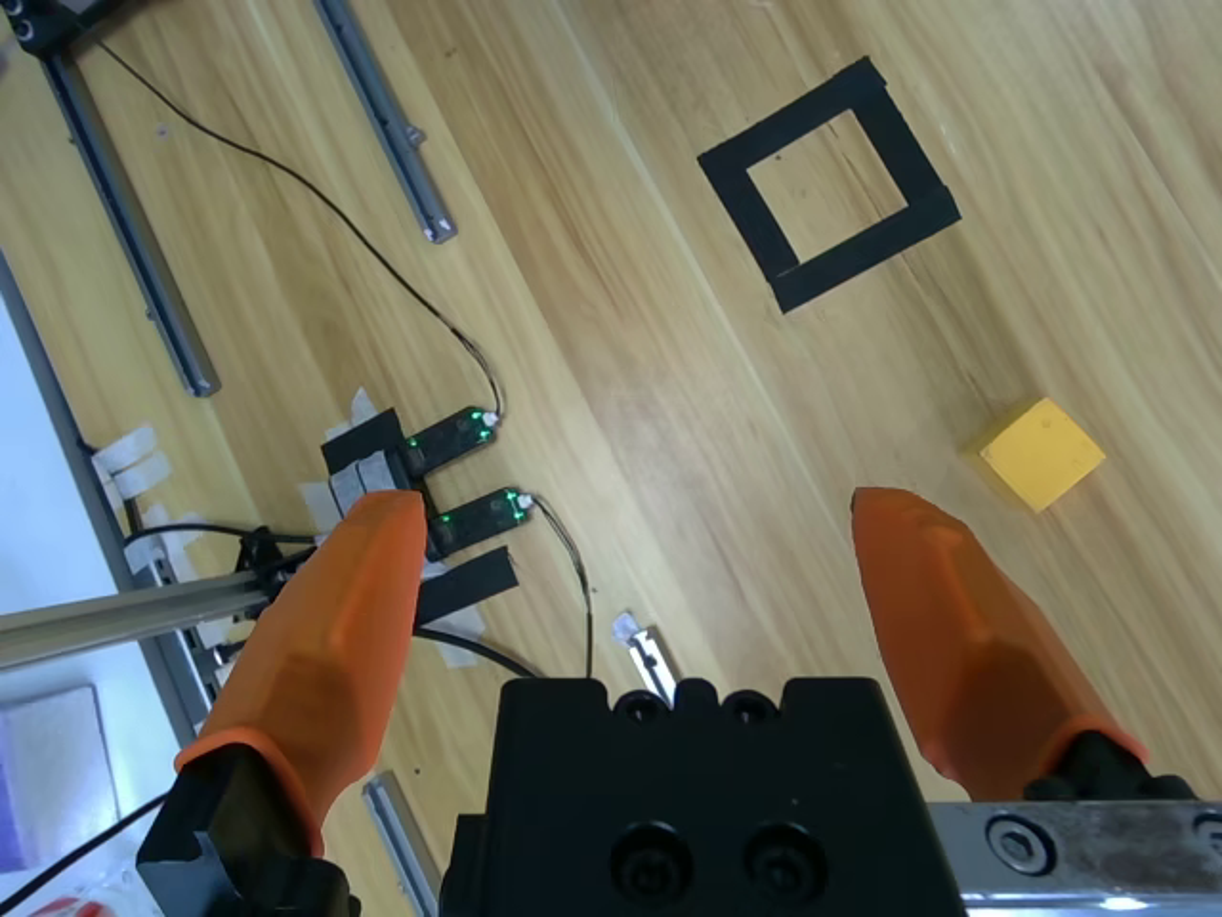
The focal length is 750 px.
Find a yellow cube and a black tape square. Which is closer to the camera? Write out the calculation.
Yellow cube: at (1041, 453), depth ≈ 34.3 cm
Black tape square: at (854, 90), depth ≈ 39.8 cm
Depths: 34.3 < 39.8
Answer: yellow cube
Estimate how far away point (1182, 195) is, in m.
0.36
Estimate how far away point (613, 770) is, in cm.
7.1
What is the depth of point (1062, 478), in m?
0.34
